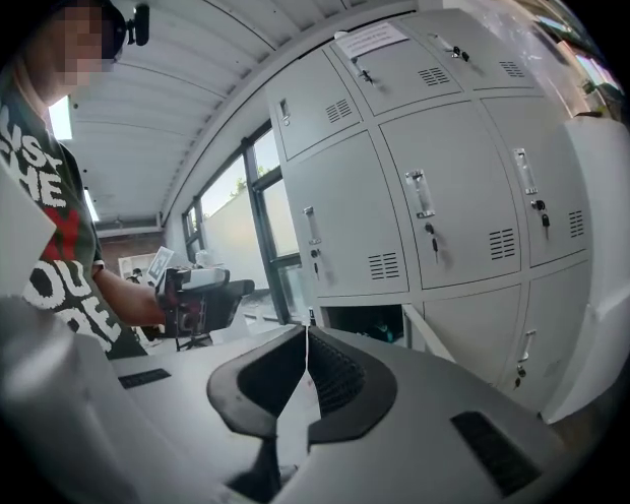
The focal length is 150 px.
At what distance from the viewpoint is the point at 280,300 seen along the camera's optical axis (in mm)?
1618

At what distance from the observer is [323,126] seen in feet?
1.264

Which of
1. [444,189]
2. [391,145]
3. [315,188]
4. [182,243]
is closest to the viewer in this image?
[444,189]

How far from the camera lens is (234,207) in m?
1.846

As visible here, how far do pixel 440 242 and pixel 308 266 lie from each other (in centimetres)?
36.5

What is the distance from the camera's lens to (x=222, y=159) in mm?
1753

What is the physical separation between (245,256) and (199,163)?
5.024ft

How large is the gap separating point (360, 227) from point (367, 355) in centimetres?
34.9

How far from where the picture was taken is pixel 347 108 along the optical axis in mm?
341

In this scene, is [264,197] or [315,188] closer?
[315,188]

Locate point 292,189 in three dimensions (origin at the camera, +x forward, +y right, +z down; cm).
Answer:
(47.2, -7.3, -20.3)

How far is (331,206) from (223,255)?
227.7 cm

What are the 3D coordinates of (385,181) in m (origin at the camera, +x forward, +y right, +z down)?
(0.336, 0.172, -0.171)

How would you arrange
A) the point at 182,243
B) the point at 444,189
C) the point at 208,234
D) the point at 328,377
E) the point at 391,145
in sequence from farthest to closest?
the point at 182,243, the point at 208,234, the point at 391,145, the point at 444,189, the point at 328,377

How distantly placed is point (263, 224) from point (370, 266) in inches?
55.18

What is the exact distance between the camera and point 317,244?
0.454m

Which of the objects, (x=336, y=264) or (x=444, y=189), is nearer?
(x=444, y=189)

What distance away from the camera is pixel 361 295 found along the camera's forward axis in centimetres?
40.8

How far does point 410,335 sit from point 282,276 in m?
1.408

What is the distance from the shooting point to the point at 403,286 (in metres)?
0.349

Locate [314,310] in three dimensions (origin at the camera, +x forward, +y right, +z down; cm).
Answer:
(49.6, -0.1, 19.6)

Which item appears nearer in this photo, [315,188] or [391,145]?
[391,145]

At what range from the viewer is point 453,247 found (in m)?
0.280
